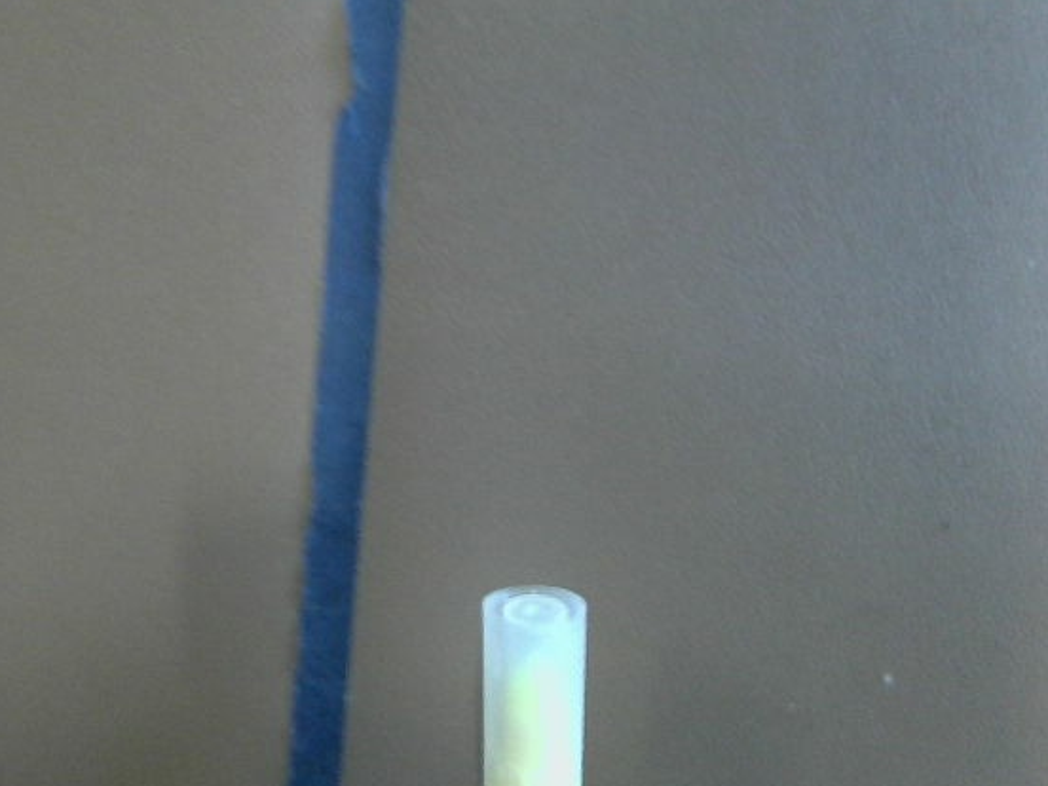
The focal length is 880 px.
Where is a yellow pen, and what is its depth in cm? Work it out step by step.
Position in the image: (534, 625)
Endpoints: (485, 738), (581, 738)
Size in the image = 581 - 485 = 96 px
True size ≈ 1.5 cm
Depth = focal length * true size / size in the image = 880 * 1.5 / 96 = 13.8 cm
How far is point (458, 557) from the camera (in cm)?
15.9
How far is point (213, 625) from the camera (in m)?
0.162
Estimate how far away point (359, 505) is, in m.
0.158
